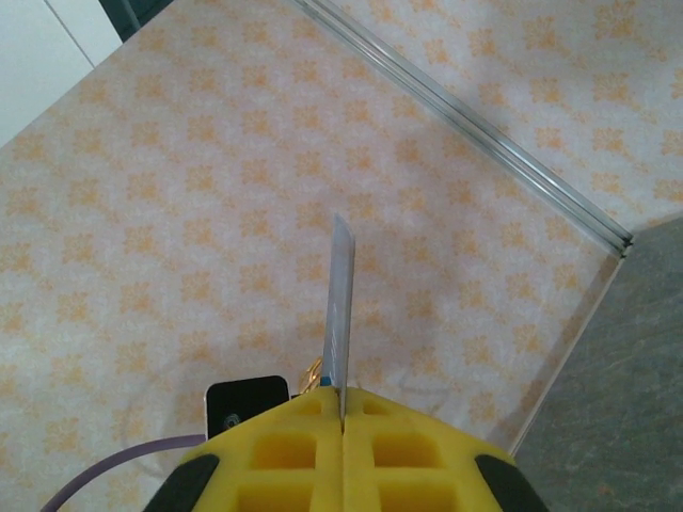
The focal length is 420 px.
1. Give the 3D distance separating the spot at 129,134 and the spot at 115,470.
0.533 m
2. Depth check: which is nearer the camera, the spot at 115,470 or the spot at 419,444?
the spot at 419,444
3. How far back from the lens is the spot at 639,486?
0.395 m
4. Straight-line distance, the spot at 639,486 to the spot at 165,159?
0.772 m
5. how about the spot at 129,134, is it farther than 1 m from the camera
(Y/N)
N
